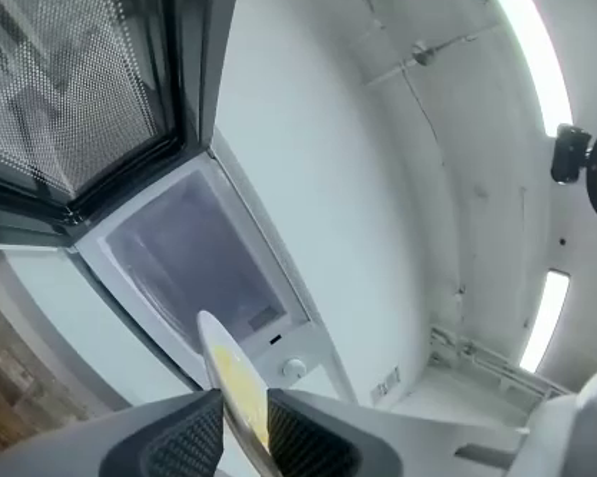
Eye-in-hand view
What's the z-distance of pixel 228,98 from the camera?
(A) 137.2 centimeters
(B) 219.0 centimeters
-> (A) 137.2 centimeters
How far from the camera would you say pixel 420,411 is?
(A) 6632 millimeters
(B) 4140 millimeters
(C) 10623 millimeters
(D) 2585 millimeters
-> (D) 2585 millimeters
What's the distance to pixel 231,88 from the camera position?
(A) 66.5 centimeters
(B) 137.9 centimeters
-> (B) 137.9 centimeters
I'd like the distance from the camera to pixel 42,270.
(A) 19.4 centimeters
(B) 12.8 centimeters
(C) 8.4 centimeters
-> (B) 12.8 centimeters
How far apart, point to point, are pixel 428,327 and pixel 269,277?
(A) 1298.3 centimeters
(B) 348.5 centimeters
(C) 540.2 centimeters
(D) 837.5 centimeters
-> (B) 348.5 centimeters
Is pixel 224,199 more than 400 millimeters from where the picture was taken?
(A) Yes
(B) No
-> (B) No
